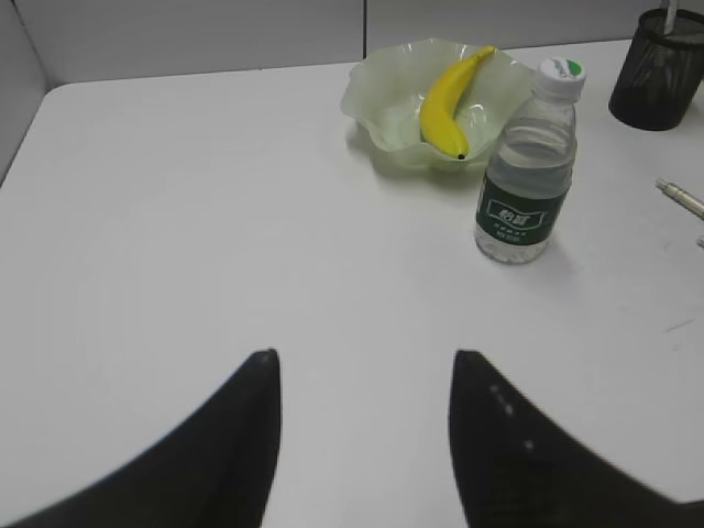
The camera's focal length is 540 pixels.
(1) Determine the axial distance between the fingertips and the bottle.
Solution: 0.288 metres
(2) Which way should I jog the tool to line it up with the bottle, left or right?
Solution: right
